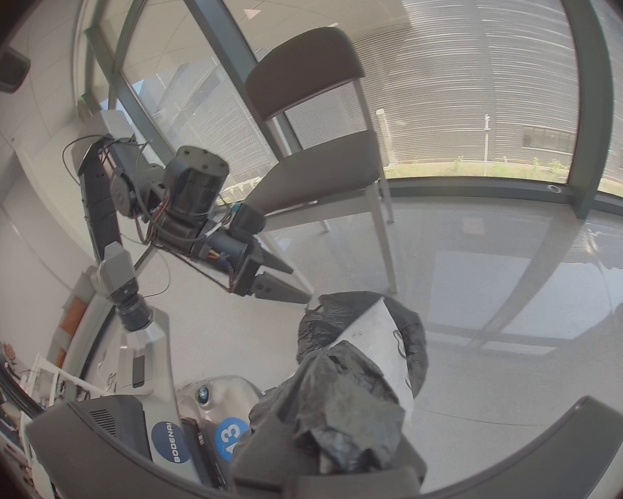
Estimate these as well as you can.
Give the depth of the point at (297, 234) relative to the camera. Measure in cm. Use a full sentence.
Looking through the camera, the point at (297, 234) is about 108.5 centimeters away.

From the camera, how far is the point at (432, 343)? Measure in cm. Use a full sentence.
In camera coordinates, the point at (432, 343) has a depth of 43.7 centimeters.

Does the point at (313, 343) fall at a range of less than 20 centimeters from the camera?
no

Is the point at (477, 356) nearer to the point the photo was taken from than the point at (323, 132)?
yes

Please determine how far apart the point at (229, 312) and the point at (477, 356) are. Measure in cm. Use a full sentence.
The point at (477, 356) lies at a distance from the point at (229, 312) of about 102.2 centimeters.

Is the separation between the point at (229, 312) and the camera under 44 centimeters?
no

